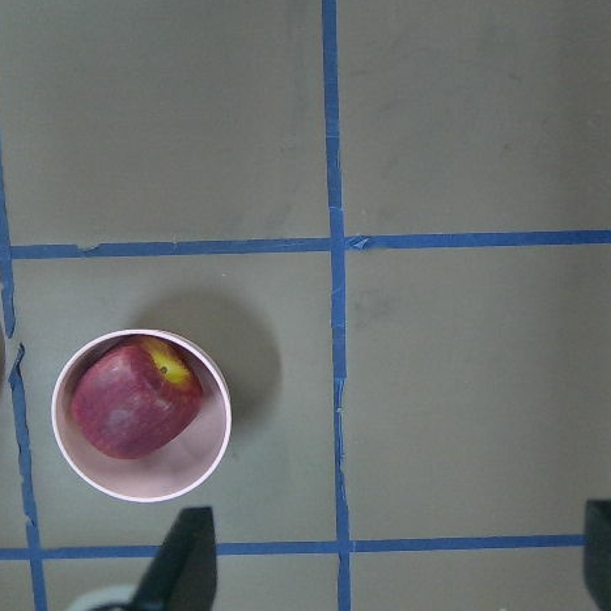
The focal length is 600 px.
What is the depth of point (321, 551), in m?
0.483
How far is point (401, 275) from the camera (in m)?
0.450
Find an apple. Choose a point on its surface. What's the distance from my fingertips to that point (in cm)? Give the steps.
Where the fingertips would meet: pixel (396, 520), depth: about 16.0 cm
Apple: pixel (136, 398), depth: about 39.5 cm
Forward = object depth - fingertip depth = 39.5 - 16.0 = 23.5 cm
Right of the fingertips: about -15.4 cm
Down from the fingertips: about 0.9 cm
Distance = sqrt(forward^2 + right^2 + down^2) = sqrt(23.5^2 + (-15.4)^2 + 0.9^2) = 28.1 cm
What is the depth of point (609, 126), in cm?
43.5
